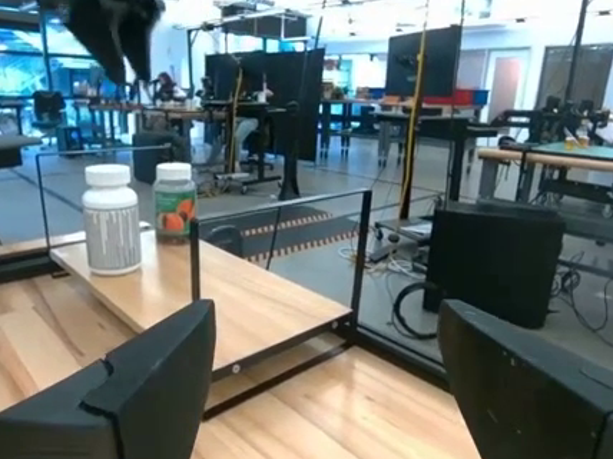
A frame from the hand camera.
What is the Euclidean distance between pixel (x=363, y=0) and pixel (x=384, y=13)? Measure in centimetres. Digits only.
23.6
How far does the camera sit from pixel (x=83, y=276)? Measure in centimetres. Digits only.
56.5
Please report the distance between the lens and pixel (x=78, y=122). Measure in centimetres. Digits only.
433.3
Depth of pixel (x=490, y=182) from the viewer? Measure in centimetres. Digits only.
273.6
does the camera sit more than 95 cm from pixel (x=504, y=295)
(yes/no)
yes
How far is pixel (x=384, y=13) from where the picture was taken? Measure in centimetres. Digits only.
444.2
